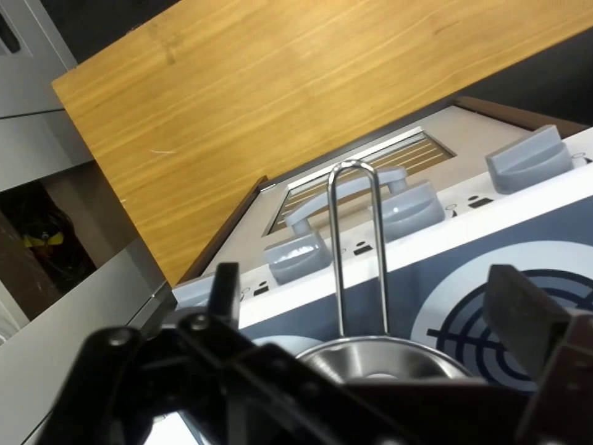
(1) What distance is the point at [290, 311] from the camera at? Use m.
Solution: I'd estimate 0.232 m.
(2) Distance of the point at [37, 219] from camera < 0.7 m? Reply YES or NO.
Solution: NO
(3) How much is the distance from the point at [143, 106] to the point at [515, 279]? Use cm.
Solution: Estimated: 69.0 cm.
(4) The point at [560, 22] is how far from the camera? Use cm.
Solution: Somewhere near 60.8 cm.
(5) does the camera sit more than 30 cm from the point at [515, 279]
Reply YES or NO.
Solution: NO
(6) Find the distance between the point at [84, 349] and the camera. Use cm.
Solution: Maybe 10.2 cm.
